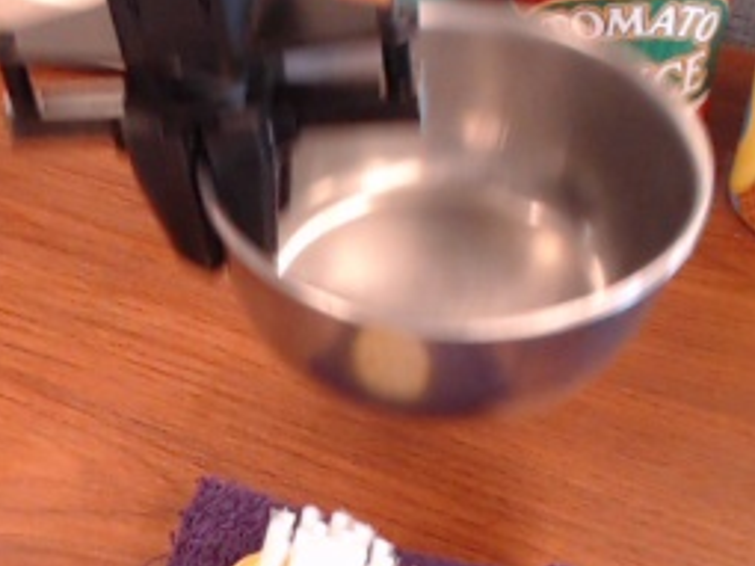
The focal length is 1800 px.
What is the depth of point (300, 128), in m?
0.421
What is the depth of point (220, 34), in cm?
39.7
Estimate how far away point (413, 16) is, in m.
0.395
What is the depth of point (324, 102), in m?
0.414
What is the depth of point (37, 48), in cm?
41.6
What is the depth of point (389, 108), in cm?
41.2
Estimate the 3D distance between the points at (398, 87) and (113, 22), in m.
0.068
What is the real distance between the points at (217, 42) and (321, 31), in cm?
2.3
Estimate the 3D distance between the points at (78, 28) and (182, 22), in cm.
3.3
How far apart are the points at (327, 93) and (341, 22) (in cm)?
1.9
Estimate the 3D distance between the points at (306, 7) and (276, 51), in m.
0.014
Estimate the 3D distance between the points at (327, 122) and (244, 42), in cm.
3.0
